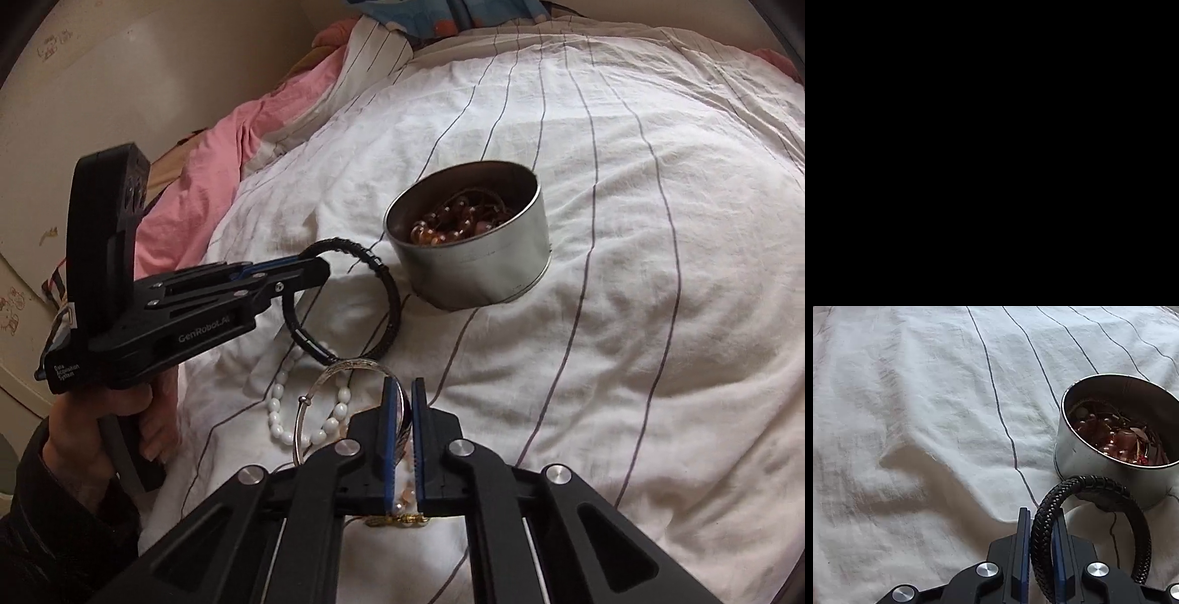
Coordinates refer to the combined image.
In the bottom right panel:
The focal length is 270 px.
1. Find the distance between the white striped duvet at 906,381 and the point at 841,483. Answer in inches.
3.6in
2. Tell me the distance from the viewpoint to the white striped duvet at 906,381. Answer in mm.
200mm
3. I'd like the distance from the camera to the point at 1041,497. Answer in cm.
16.0cm
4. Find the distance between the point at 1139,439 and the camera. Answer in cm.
19.1cm
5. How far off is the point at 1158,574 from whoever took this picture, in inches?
5.2in
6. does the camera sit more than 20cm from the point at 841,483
no
